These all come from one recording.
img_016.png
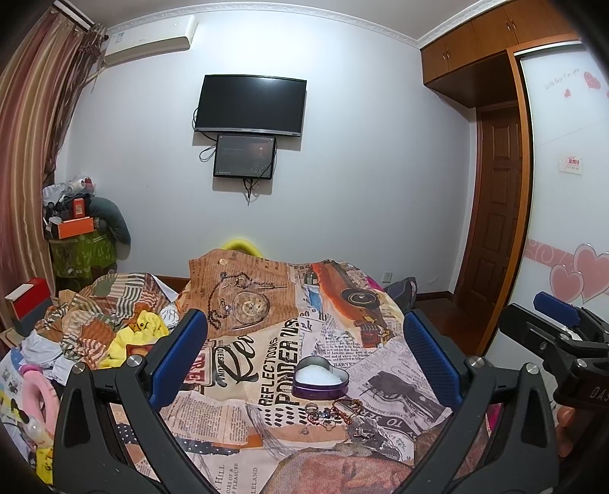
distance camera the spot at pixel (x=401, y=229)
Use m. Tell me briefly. The depth is 1.84 m.
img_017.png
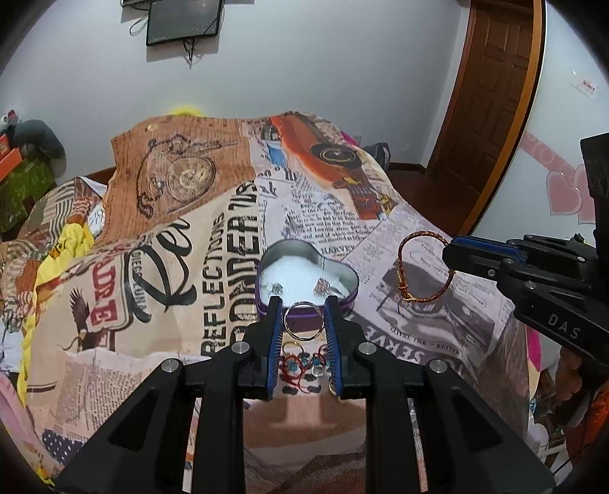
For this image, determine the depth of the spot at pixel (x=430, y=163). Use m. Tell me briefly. The camera is 1.93 m from the spot at pixel (x=430, y=163).
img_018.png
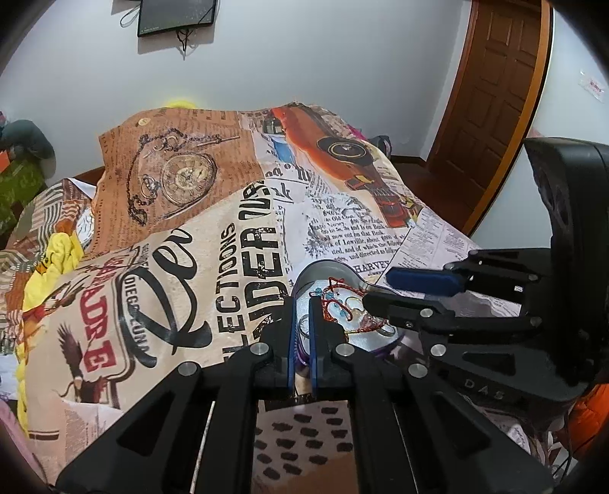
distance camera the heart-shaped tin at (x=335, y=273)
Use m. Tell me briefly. Approximately 0.21 m.
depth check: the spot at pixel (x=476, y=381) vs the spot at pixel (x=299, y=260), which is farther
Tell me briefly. the spot at pixel (x=299, y=260)
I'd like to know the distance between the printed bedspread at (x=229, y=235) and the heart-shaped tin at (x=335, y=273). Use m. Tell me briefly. About 0.13 m apart.
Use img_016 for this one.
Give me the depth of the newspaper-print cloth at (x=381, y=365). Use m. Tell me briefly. I'd say 0.43 m.
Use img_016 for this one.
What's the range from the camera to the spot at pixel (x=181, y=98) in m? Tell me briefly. 1.26 m.
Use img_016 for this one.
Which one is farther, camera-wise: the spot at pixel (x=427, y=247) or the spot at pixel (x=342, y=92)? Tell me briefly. The spot at pixel (x=427, y=247) lies farther out.
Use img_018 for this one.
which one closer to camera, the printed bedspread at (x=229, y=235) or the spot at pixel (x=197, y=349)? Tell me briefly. That would be the spot at pixel (x=197, y=349).
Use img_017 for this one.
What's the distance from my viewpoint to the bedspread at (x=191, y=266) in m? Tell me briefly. The depth is 0.27 m.
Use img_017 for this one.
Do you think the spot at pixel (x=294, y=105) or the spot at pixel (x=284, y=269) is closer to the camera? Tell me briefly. That would be the spot at pixel (x=284, y=269).
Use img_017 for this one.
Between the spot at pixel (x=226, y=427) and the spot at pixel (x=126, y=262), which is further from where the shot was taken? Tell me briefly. The spot at pixel (x=126, y=262).
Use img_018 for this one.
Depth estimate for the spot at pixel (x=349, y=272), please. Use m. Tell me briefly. Estimated at 0.21 m.
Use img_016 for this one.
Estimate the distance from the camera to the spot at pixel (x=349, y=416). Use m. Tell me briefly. Somewhere near 0.28 m.
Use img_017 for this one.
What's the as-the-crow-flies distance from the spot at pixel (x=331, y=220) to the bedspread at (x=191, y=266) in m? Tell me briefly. About 0.20 m apart.
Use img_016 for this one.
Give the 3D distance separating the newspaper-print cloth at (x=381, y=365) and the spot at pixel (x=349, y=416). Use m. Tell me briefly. About 0.17 m apart.
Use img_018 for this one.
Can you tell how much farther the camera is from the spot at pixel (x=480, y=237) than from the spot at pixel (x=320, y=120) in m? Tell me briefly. The gap is 0.41 m.
